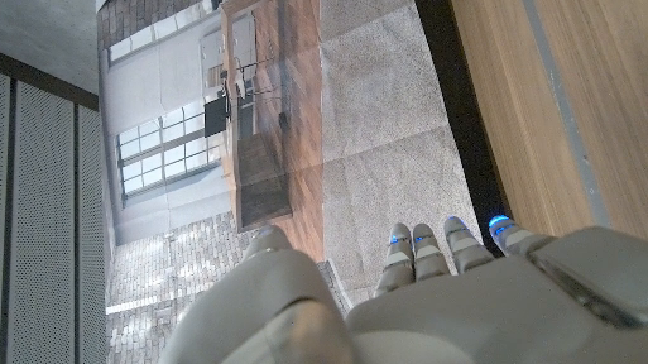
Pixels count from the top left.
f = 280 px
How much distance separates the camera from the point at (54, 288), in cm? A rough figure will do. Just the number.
100
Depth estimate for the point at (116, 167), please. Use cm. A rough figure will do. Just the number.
73
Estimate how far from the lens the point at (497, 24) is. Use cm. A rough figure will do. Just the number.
34
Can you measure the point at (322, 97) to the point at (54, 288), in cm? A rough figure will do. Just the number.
109
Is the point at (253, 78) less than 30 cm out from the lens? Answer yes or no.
No.
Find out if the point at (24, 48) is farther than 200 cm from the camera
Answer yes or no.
No.
